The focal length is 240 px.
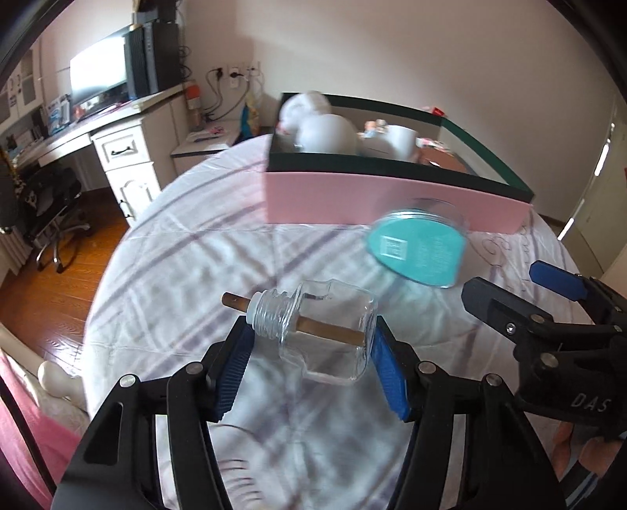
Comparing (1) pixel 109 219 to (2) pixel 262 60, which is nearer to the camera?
(2) pixel 262 60

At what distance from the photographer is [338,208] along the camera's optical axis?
17.5cm

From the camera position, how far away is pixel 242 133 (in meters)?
1.024

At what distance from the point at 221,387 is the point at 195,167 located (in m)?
0.246

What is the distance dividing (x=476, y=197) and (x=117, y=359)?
28.6 cm

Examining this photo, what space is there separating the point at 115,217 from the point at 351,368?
173.9 centimetres

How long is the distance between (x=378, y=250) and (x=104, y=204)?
77.97 inches

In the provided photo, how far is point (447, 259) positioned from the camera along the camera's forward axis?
0.128 meters

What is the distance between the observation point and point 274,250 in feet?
0.529

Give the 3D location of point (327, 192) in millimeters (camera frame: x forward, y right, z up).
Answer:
(163, 13, 46)

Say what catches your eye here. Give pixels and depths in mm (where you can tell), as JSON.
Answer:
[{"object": "clear glass bottle", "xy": [325, 334]}, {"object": "bed", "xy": [188, 251], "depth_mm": 153}]

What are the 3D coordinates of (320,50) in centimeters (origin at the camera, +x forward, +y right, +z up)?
(85.8, 6.1, 102.0)

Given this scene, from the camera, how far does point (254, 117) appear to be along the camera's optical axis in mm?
1015

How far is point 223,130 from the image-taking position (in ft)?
3.169

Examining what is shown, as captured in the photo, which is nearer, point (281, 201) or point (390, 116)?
point (281, 201)

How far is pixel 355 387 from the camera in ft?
0.344

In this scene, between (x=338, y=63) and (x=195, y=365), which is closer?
(x=195, y=365)

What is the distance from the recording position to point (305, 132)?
0.500ft
